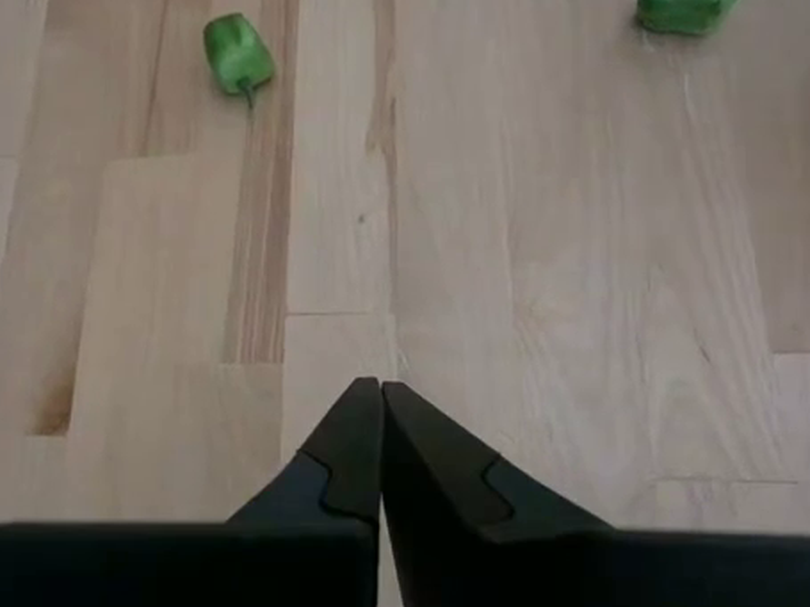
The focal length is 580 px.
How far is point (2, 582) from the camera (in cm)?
3.6
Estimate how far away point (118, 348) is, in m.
0.256
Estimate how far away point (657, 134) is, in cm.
24.5
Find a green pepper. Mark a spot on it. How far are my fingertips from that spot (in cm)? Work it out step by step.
Where the fingertips would meet: at (386, 402), depth: about 10.9 cm
Green pepper: at (239, 52), depth: about 25.9 cm
Forward = object depth - fingertip depth = 25.9 - 10.9 = 15.0 cm
Right of the fingertips: about -5.1 cm
Down from the fingertips: about -13.2 cm
Distance = sqrt(forward^2 + right^2 + down^2) = sqrt(15.0^2 + (-5.1)^2 + (-13.2)^2) = 20.6 cm
